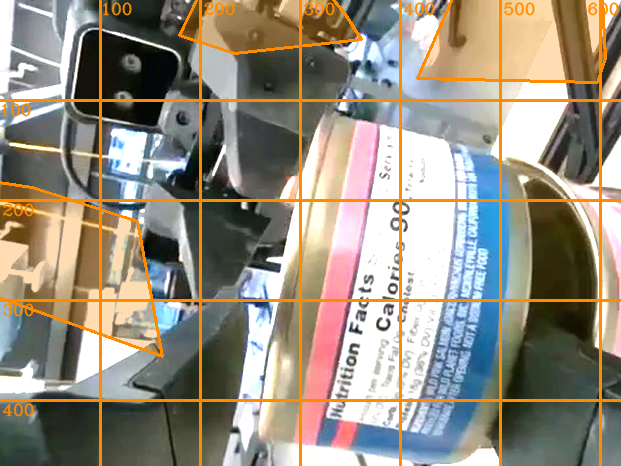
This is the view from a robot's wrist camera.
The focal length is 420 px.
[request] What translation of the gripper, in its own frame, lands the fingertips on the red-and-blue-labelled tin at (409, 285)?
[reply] 0.3in right, then 0.8in up, then 1.1in back
